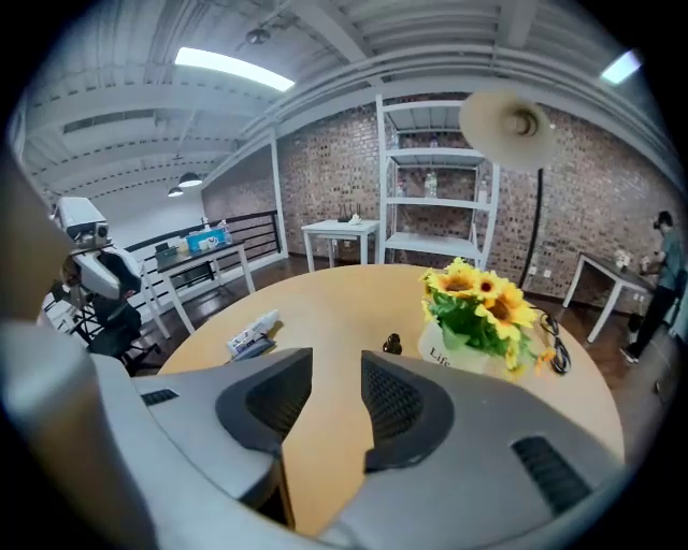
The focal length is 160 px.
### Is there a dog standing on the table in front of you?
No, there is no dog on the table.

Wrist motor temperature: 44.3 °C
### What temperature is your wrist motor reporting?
My wrist motor is reporting 44.3 °C.

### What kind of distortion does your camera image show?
Wide-angle fisheye distortion with dark corners.

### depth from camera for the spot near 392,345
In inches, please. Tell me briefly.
About 8.7 inches from the camera.

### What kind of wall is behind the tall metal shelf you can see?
The wall behind the shelf is made of brick.

